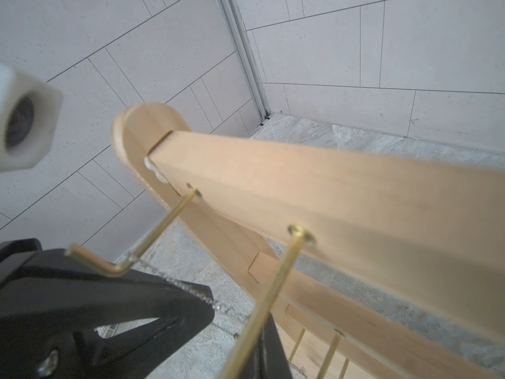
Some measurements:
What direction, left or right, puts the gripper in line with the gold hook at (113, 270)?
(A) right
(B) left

B

